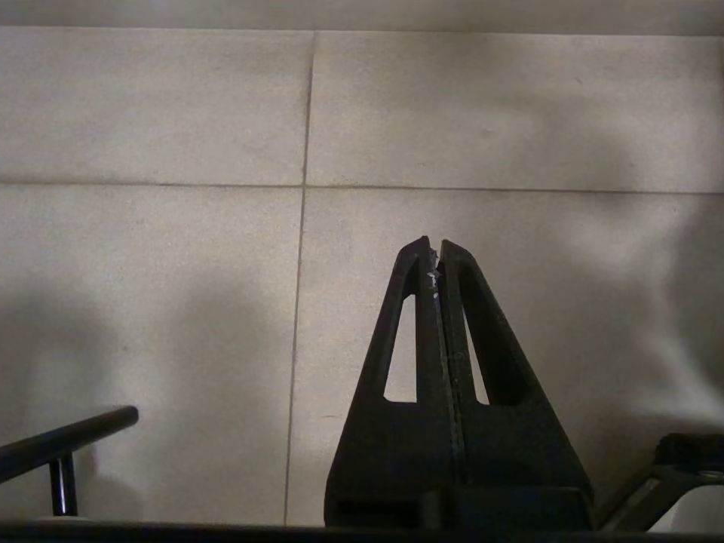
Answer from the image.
the spot at pixel (293, 428) depth value - 25.3 inches
the spot at pixel (65, 75) / the spot at pixel (566, 62) distance - 28.4 inches
the spot at pixel (566, 62) depth (from camera) - 27.0 inches
viewer distance to the spot at pixel (100, 84) - 29.0 inches
